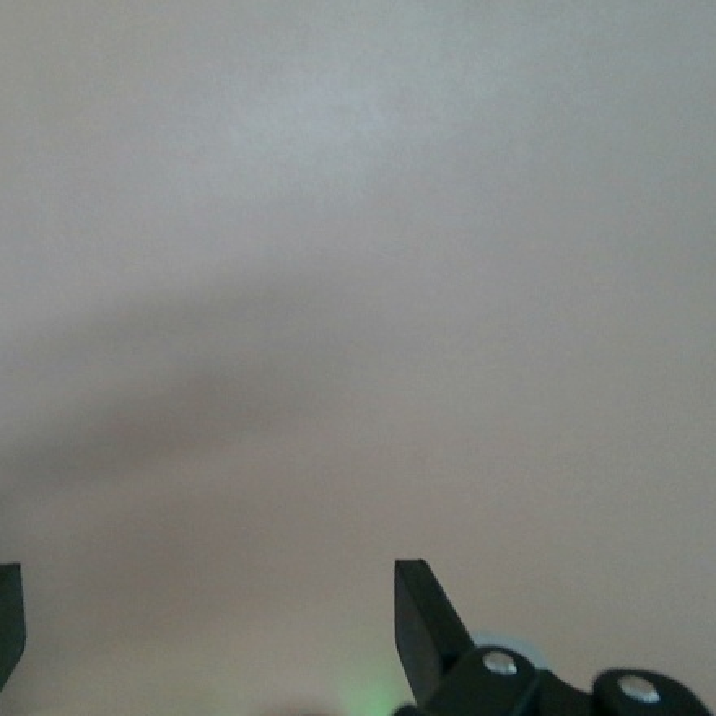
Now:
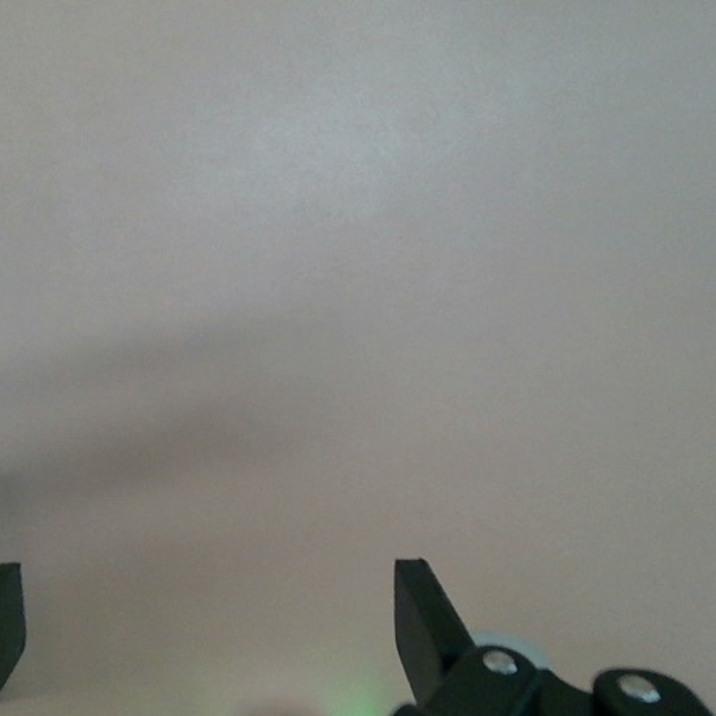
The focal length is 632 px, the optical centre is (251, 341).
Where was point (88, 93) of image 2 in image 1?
[50, 92]
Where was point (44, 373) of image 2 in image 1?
[30, 387]
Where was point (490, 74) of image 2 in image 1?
[476, 41]
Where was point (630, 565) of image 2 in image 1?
[646, 544]
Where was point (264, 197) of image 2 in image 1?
[243, 190]
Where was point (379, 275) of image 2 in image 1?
[370, 264]
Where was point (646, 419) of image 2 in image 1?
[658, 395]
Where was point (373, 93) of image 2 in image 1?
[352, 71]
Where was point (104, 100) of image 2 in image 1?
[68, 98]
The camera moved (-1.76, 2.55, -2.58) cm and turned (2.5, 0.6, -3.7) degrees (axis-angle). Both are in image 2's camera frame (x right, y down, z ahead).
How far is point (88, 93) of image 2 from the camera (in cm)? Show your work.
Match in image 1: (50, 92)
Lens distortion: small
Without the rotation = (50, 92) rotated by (-2.5, -0.6, 3.7) degrees = (61, 110)
Disparity in x = 61 - 88 = -27 px
Pixels from centre = 61 - 251 = -190 px
Depth = (focal length * move right - pixels from centre * move ahead) / disparity = (632 * (-1.76) - (-190) * (-2.58)) / (-27) = (-1112.32 - 490.2) / (-27) = -1602.52 / (-27) = 59.4 cm
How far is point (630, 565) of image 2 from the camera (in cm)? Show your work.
Match in image 1: (646, 544)
Lens distortion: small
Without the rotation = (646, 544) rotated by (-2.5, -0.6, 3.7) degrees = (628, 599)
Disparity in y = 599 - 565 = 34 px
Pixels from centre = 599 - 341 = 258 px
Depth = (focal length * move down - pixels from centre * move ahead) / disparity = (632 * 2.55 - 258 * (-2.58)) / 34 = (1611.6 - (-665.64)) / 34 = 2277.24 / 34 = 67.0 cm
